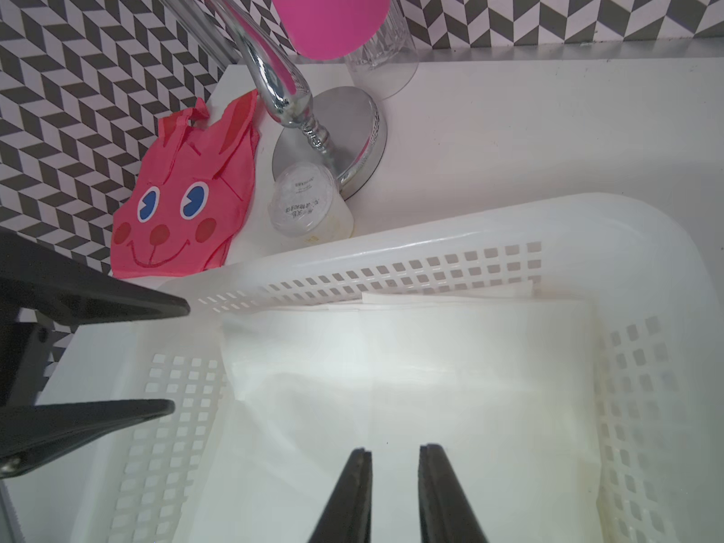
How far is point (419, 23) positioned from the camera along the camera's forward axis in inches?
13.30

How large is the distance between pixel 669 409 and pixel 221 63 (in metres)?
0.738

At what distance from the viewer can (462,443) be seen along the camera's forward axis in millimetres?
201

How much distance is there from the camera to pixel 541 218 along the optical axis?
0.155 m

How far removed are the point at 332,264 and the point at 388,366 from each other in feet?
0.281

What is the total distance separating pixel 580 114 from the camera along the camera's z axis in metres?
0.264

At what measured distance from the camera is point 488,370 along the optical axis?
0.202 metres

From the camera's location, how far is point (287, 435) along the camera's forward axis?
25.2 cm

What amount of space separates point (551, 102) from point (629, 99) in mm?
56

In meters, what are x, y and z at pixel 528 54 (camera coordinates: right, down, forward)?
(0.162, -0.196, 0.299)

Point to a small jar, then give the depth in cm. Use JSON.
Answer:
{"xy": [307, 202], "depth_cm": 26.7}

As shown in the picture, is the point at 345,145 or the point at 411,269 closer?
the point at 411,269

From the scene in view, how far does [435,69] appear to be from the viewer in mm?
345

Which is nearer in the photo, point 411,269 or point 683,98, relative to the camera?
point 411,269

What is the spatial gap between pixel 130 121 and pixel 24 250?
500mm

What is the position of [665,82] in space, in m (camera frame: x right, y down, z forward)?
(0.241, -0.141, 0.244)

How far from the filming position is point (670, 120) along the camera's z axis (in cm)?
23.6

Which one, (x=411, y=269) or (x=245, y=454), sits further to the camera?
(x=245, y=454)
